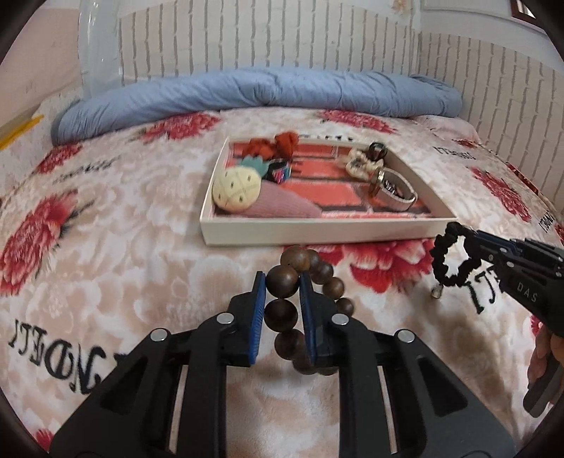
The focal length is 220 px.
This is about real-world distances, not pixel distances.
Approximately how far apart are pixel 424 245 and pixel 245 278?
225 mm

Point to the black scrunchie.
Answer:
(446, 258)

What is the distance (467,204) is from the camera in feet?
1.016

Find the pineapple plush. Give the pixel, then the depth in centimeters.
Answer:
(235, 188), 23.3 centimeters

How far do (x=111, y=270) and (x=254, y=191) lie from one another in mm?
188

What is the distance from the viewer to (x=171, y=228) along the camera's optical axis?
23.1 centimetres

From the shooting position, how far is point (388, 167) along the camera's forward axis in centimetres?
40.1

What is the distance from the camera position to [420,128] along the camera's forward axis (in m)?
0.737

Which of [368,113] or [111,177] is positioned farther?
[368,113]

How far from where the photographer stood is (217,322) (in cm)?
7.3

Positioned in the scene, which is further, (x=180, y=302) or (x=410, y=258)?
(x=410, y=258)

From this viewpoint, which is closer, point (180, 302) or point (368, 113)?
point (180, 302)

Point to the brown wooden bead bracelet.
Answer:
(281,315)

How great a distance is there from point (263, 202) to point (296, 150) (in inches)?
7.84

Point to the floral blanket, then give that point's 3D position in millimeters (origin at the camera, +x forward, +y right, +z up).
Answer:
[105, 267], at (181, -197, -49)

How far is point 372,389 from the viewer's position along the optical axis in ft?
0.139

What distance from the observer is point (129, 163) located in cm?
37.0

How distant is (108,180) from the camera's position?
321mm

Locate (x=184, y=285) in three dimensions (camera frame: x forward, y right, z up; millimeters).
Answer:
(183, -91, -57)

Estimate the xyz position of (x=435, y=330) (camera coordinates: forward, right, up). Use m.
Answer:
(0.151, 0.147, -0.102)

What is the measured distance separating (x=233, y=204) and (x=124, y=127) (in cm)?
72.9
